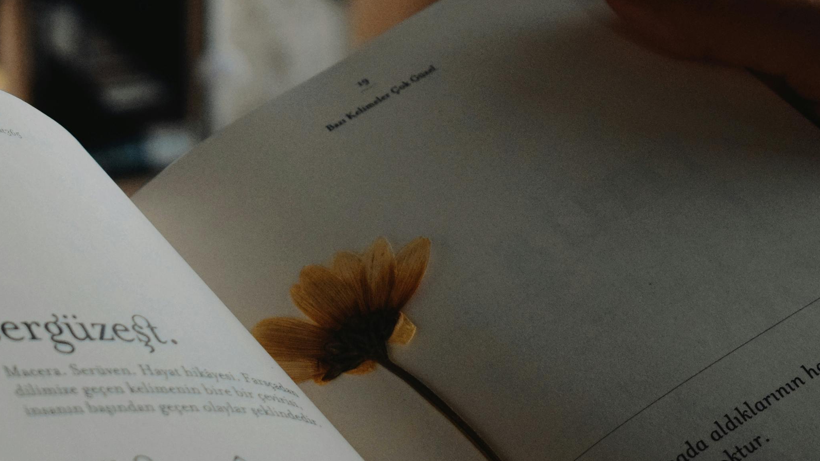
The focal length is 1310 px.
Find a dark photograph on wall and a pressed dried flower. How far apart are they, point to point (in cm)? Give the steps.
Dark photograph on wall: pixel (114, 30), depth ≈ 78.9 cm
Pressed dried flower: pixel (348, 312), depth ≈ 25.7 cm
Gap across the image ≈ 21.6 cm
Depth gap = 78.9 - 25.7 = 53.2 cm
Straight-line distance = √(gap across the image² + depth gap²) = √(21.6² + 53.2²) = 57.4 cm
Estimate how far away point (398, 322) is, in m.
0.256
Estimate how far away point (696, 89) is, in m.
0.279
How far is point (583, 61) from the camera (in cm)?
28.4
